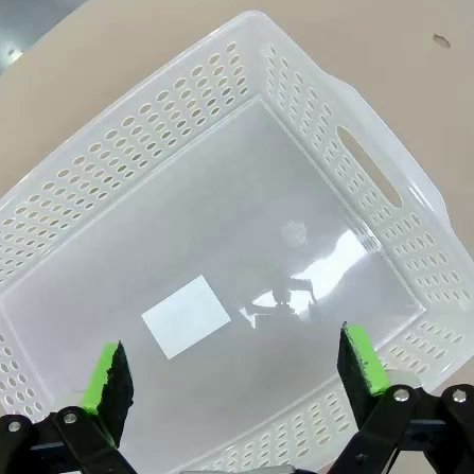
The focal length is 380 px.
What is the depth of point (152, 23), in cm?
28.1
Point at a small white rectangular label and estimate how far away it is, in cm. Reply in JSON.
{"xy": [186, 320], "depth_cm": 24.5}
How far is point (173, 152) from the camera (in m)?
0.261
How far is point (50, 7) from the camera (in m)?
1.371
